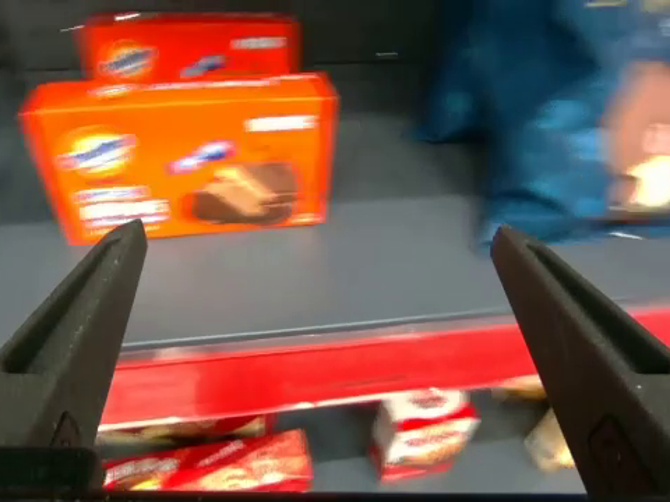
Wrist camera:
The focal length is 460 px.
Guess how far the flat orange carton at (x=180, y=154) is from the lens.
28.8 cm
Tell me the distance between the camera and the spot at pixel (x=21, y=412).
6.4 cm
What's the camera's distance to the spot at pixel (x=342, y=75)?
49.8 cm
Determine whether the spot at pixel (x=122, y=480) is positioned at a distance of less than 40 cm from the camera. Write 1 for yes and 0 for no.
0
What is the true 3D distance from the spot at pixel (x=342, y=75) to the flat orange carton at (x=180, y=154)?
26.7 cm
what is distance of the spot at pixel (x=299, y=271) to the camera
32.2 cm
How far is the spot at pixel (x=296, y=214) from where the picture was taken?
35.1 cm
